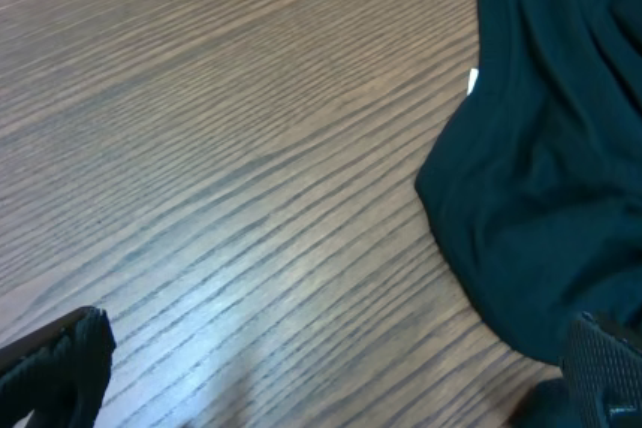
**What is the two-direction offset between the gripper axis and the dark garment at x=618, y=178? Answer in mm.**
right 159, down 54

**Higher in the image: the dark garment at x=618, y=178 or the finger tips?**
the dark garment at x=618, y=178

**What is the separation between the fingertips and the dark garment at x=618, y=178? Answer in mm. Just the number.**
242

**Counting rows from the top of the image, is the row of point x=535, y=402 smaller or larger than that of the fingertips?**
larger

